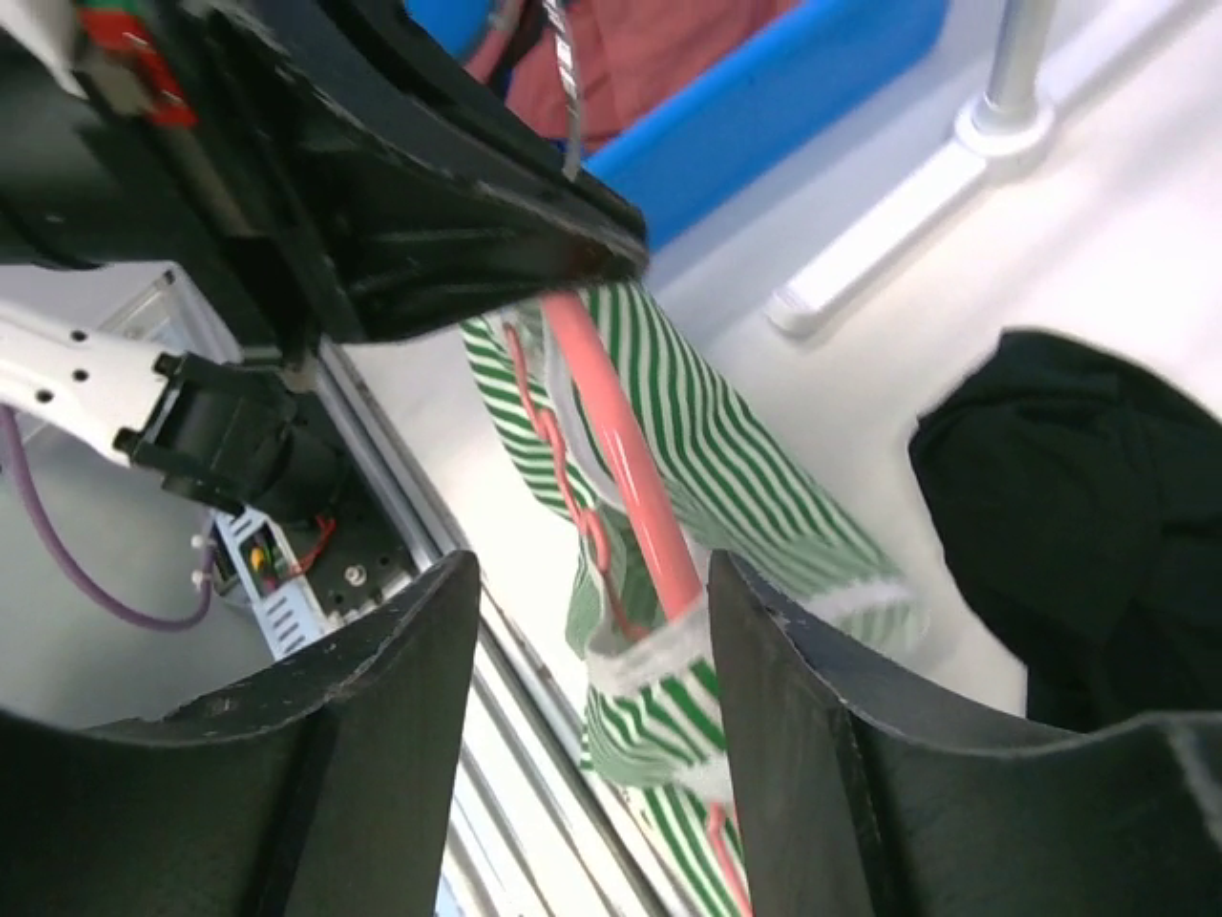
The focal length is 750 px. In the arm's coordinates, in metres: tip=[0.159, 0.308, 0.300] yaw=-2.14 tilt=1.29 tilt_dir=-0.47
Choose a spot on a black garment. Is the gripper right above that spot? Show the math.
Black garment: at (1066, 469)
Going straight down, the gripper lands at: (650, 614)
Offset right in the picture ≈ 0.157 m
Offset up in the picture ≈ 0.096 m
Picture right, in the arm's axes = (cos(yaw), sin(yaw)) = (cos(-2.14), sin(-2.14)) = (-0.539, -0.842)
Picture up, in the arm's axes = (-sin(yaw), cos(yaw)) = (0.842, -0.539)
Move = offset right × picture right + offset up × picture up = 0.157 × (-0.539, -0.842) + 0.096 × (0.842, -0.539) = (-0.004, -0.184) m
New position = tip + move = (0.159, 0.308) + (-0.004, -0.184) = (0.155, 0.124) m
Length of the move = √((-0.004)² + (-0.184)²) = 0.184 m
Lined up (within 0.02 m)? 0.184 ≥ 0.02, so no
